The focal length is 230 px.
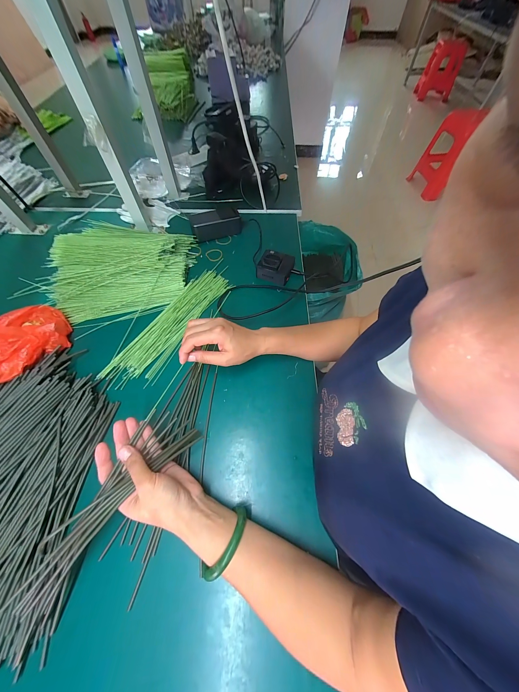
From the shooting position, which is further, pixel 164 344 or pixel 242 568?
pixel 164 344

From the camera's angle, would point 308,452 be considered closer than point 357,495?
No

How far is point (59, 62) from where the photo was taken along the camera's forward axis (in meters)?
0.351

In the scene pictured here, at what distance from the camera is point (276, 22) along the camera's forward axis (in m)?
1.437

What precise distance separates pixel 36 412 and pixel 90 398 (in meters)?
0.072

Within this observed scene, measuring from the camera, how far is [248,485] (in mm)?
358

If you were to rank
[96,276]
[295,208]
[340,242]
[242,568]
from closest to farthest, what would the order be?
[242,568], [96,276], [295,208], [340,242]

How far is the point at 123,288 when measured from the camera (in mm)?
507

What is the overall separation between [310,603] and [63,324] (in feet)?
1.909

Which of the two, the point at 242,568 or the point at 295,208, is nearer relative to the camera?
the point at 242,568

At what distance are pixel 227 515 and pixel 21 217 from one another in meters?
0.817

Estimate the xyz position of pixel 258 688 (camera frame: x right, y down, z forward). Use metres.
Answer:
(-0.002, 0.388, 0.261)

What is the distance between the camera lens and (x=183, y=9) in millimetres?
1309

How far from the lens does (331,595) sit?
25.1 centimetres

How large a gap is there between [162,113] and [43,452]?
3.969 ft

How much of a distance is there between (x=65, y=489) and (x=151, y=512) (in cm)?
16.3

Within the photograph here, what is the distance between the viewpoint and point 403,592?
172 mm

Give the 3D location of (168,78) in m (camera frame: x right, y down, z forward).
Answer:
(-0.395, -1.162, 1.002)

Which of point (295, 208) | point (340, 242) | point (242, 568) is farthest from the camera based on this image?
point (340, 242)

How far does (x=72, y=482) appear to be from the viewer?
1.115 ft

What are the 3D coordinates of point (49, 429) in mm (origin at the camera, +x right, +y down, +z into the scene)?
(-330, 131, 362)

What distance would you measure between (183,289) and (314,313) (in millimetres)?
448

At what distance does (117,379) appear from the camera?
42.9 cm
